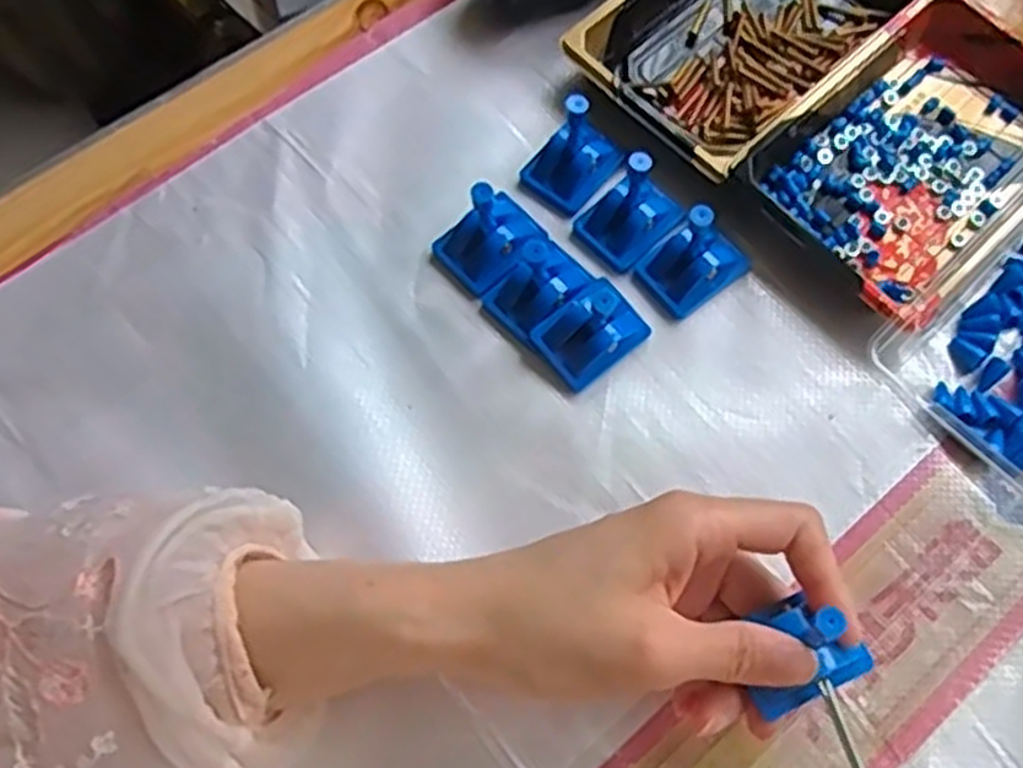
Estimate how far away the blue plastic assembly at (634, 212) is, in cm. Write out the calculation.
Edge pixels: (652, 157), (580, 242)
Real size ≈ 4.9 cm
Size in pixels = √((652 − 580)² + (242 − 157)²) = 111 px
Focal length ≈ 910 px
Depth = focal length × real size / size in pixels = 910 × 4.9 / 111 = 40.2 cm
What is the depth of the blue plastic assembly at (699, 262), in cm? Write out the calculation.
Edge pixels: (636, 280), (713, 210)
Real size ≈ 4.5 cm
Size in pixels = √((713 − 636)² + (280 − 210)²) = 104 px
Depth = focal length × real size / size in pixels = 910 × 4.5 / 104 = 39.4 cm
